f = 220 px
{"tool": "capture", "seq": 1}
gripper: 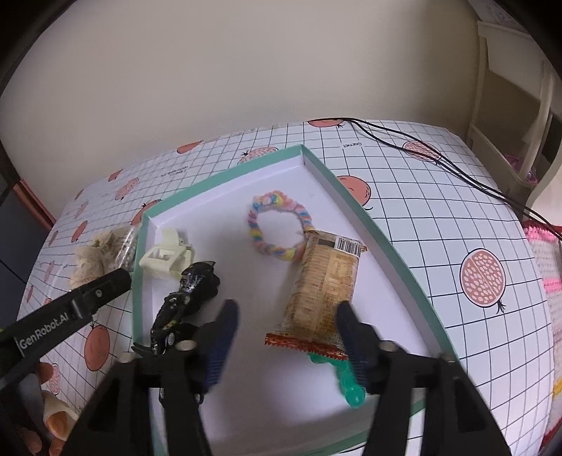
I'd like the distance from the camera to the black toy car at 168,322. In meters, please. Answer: 0.137 metres
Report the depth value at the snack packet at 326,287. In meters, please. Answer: 0.145 metres
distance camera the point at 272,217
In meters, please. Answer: 0.227 metres
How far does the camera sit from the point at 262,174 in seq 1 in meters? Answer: 0.268 metres
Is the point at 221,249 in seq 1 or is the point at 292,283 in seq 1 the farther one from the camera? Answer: The point at 221,249 in seq 1
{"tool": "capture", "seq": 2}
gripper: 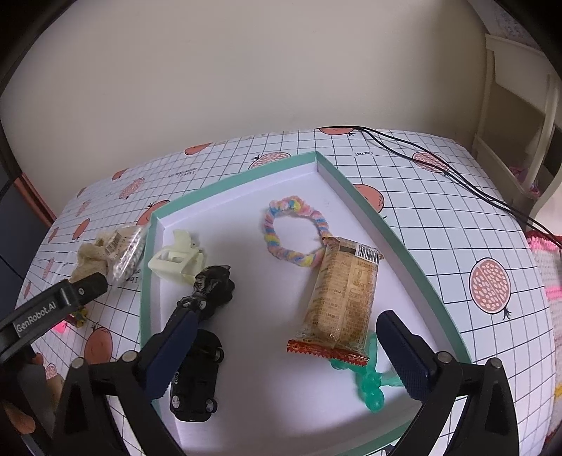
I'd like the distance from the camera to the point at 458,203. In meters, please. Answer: 0.209 metres
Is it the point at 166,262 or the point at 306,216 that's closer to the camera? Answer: The point at 166,262
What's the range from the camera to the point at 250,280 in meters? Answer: 0.192 metres
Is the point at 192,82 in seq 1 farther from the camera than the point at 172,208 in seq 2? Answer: Yes
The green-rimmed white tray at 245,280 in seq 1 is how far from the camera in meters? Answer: 0.190 metres
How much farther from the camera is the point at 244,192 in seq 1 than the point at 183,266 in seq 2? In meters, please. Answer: 0.084 metres
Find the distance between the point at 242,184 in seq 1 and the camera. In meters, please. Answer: 0.268 metres
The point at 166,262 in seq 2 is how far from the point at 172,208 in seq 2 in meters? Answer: 0.098 metres
